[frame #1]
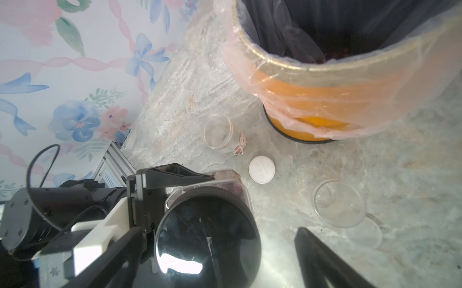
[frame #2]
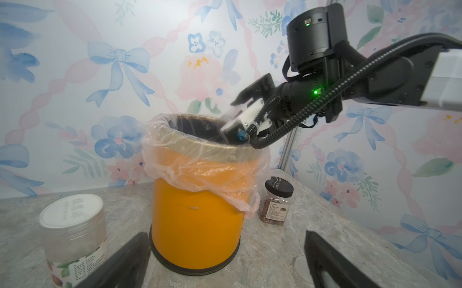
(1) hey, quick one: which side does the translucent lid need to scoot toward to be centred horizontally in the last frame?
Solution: right
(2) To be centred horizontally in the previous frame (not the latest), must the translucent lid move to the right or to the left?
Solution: left
